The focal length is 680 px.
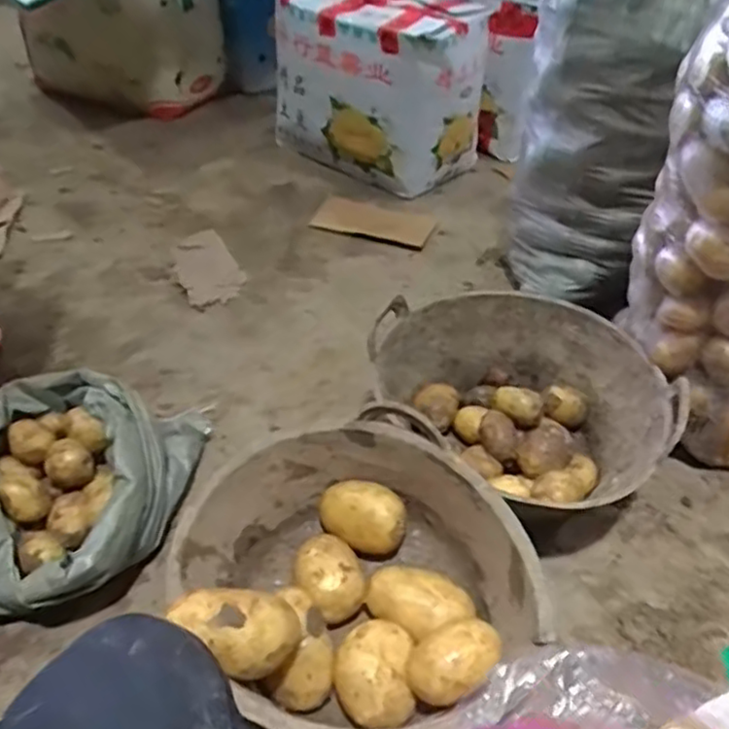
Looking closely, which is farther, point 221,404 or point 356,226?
point 356,226

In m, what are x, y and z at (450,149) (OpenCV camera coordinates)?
(0.205, -0.511, 1.630)

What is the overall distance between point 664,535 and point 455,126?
1056mm

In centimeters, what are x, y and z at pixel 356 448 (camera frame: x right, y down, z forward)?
(-1.0, 10.5, 85.3)

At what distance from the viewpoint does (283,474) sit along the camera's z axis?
857 mm

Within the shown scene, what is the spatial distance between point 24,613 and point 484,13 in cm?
148.3

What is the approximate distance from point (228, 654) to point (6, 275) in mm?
1026

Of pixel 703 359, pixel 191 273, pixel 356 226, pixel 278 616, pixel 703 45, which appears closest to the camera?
pixel 278 616

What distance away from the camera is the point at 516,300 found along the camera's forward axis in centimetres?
108.7

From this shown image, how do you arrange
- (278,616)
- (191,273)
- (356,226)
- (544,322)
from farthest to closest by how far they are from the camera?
1. (356,226)
2. (191,273)
3. (544,322)
4. (278,616)

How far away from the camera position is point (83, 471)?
90.2 centimetres

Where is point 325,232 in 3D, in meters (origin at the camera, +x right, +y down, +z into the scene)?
(-0.085, -0.285, 1.493)

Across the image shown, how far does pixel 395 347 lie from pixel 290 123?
98.3cm

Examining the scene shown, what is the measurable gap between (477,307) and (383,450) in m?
0.35

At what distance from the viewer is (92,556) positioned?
74.4 cm

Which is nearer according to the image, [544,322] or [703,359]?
[703,359]

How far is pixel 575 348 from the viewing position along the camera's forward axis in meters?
1.05

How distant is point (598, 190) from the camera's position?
1.12 m

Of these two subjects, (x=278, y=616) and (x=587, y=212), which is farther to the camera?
(x=587, y=212)

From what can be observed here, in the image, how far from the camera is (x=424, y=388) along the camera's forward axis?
103.4 cm

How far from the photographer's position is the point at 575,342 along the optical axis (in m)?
1.04

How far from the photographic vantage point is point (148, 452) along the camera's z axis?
86.3cm

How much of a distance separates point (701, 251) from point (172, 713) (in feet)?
2.50
